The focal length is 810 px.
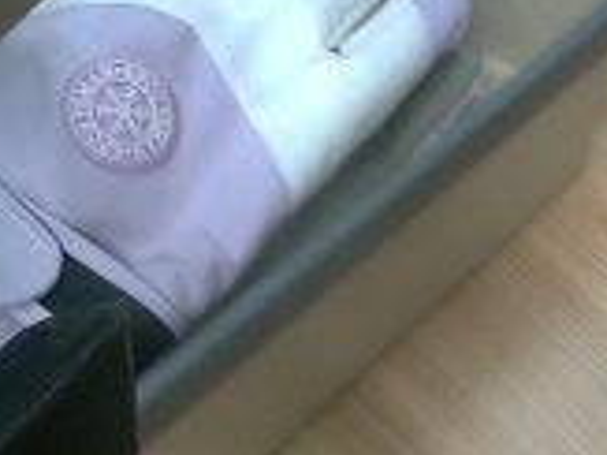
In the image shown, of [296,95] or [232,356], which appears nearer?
[232,356]

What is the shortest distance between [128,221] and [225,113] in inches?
1.58

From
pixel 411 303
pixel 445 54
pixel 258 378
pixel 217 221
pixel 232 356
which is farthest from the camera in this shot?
pixel 445 54

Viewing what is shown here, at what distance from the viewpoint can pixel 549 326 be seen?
9.75 inches

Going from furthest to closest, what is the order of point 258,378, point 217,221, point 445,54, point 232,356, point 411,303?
point 445,54 → point 411,303 → point 217,221 → point 258,378 → point 232,356

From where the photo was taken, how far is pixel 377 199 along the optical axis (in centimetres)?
17.5

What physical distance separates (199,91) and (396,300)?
0.078 m

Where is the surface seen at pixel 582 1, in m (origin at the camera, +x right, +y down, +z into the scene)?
(0.088, -0.070, 0.256)

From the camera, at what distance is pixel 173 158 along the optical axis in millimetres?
218

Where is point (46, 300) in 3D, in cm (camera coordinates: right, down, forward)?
(-6.0, 1.8, 19.6)

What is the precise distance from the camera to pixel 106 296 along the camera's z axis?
0.645 ft

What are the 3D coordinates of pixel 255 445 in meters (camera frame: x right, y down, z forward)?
(-0.013, 0.059, 0.216)

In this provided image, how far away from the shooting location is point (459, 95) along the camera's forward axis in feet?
0.906

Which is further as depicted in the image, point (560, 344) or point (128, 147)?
point (560, 344)

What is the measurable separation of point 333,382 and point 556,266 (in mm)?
86

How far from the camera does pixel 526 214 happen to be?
26.0 centimetres

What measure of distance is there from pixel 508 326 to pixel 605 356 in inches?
1.21

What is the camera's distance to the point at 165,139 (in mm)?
219

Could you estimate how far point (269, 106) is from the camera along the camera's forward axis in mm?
227

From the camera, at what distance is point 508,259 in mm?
264

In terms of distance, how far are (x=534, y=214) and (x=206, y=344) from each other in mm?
144

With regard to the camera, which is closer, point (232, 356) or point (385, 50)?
point (232, 356)

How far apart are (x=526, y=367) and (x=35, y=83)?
0.526 ft
